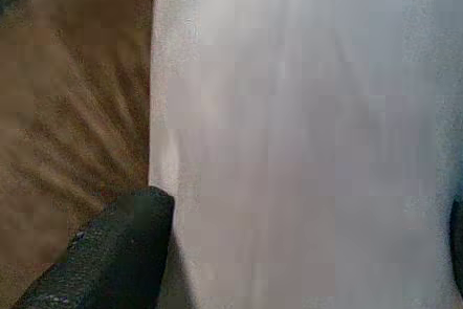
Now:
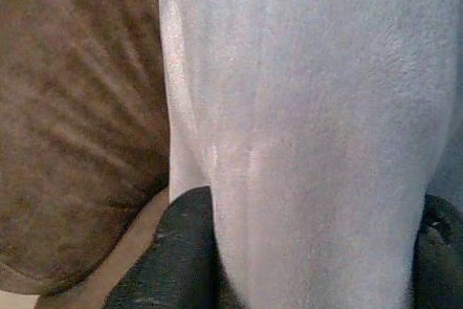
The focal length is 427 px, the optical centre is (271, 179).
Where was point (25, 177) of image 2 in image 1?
[4, 216]
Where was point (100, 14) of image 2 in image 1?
[94, 65]
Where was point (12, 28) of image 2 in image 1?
[7, 73]
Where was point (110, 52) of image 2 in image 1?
[100, 101]
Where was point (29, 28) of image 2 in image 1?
[25, 74]
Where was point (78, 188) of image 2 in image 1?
[55, 229]
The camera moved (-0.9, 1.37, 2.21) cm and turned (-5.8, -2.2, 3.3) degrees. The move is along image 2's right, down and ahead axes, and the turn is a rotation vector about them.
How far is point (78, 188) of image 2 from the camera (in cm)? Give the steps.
In image 1: (55, 229)
Lens distortion: small
Corrected for the turn = (55, 229) rotated by (5.8, 2.2, -3.3) degrees = (79, 197)
Disparity in y = 197 - 188 = 9 px, too small to triangulate
Depth by eye: about 58.3 cm
